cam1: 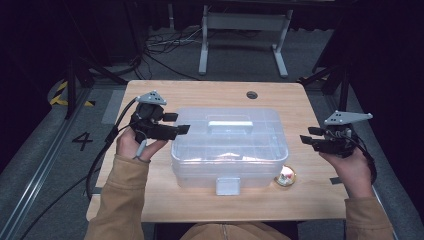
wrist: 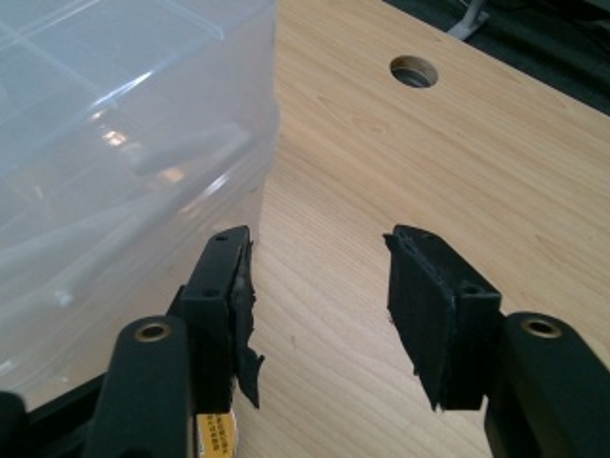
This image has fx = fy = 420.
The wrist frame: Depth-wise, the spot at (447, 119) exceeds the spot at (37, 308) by 25.7 centimeters.
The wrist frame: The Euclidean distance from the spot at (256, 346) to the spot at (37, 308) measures 14.6 centimeters.
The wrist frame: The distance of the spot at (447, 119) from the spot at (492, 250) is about 13.8 centimeters.
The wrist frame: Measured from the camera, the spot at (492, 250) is 32.1 centimeters away.
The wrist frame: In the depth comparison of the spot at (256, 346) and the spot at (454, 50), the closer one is the spot at (256, 346).
